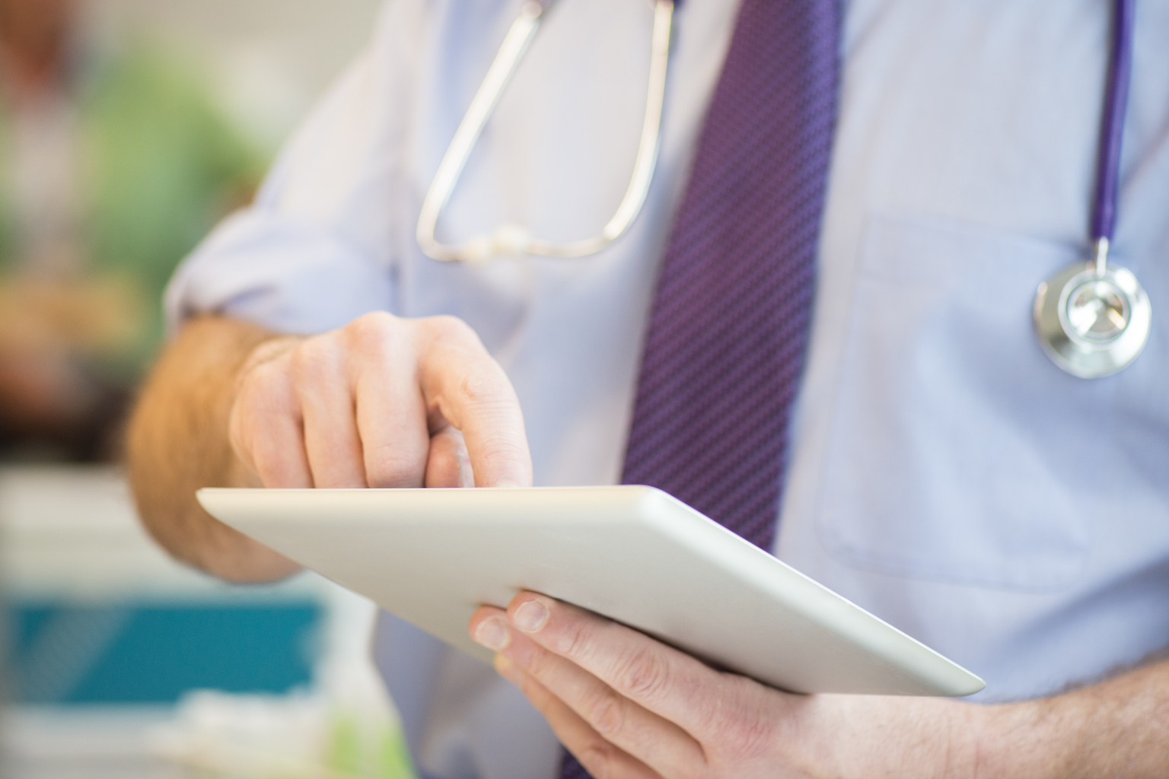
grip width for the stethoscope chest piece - 45 millimeters
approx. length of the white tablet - 229 millimeters
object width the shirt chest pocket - 114 millimeters
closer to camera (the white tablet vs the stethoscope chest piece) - The white tablet
